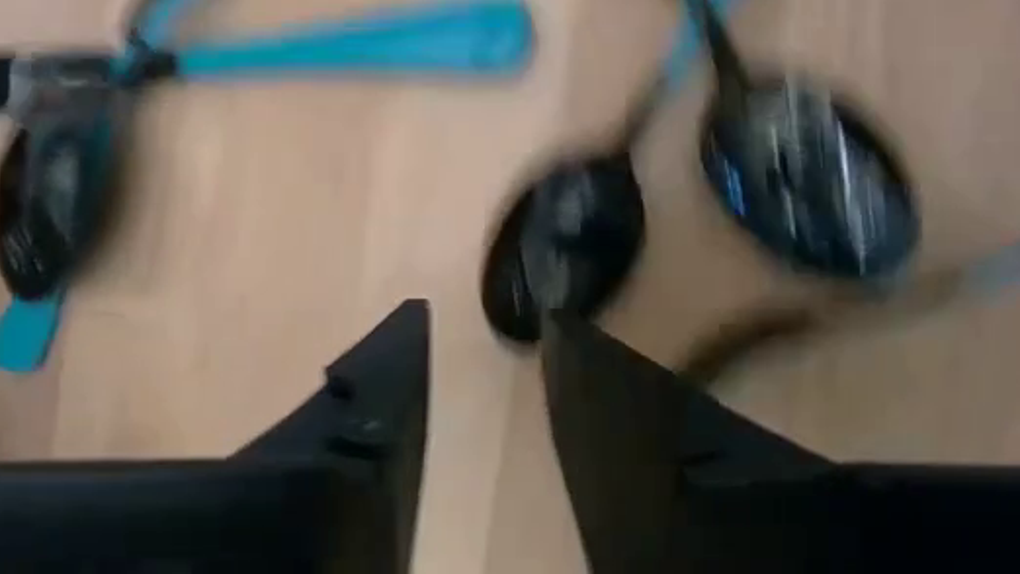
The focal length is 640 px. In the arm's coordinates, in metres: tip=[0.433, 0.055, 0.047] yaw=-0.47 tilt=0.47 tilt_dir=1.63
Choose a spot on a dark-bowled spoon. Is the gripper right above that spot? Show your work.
Dark-bowled spoon: at (565, 246)
Going straight down, the gripper lands at: (532, 317)
Gap right in the picture ≈ 0.008 m
Gap up in the picture ≈ 0.017 m
Picture right, in the arm's axes = (cos(yaw), sin(yaw)) = (cos(-0.47), sin(-0.47)) = (0.892, -0.453)
Picture up, in the arm's axes = (-sin(yaw), cos(yaw)) = (0.453, 0.892)
Move = gap right × picture right + gap up × picture up = 0.008 × (0.892, -0.453) + 0.017 × (0.453, 0.892) = (0.015, 0.012) m
Goal = tip + move = (0.433, 0.055) + (0.015, 0.012) = (0.448, 0.067) m
Distance to move = √(0.015² + 0.012²) = 0.019 m
Lined up (within 0.02 m)? 0.019 < 0.02, so yes
